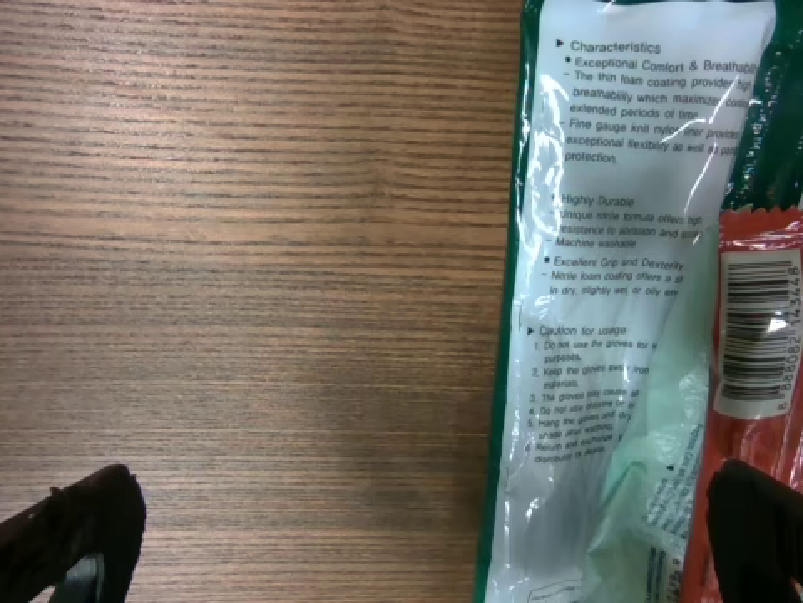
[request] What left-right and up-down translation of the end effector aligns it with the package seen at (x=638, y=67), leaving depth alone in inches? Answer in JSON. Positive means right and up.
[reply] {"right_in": 1.9, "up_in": 2.6}
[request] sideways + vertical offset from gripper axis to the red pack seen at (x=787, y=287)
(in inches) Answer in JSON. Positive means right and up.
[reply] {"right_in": 2.6, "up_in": 1.2}
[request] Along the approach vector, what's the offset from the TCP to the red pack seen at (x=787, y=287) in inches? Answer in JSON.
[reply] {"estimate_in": 0.8}
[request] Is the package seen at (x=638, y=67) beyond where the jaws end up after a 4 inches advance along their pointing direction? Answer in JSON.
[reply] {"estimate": false}
